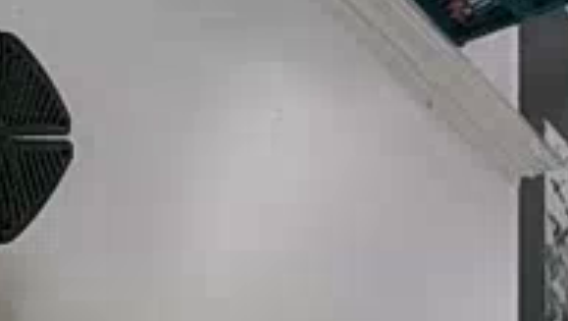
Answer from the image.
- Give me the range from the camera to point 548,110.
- 108.1 in.
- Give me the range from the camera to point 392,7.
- 16.2 in.
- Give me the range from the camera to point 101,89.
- 10.9 in.
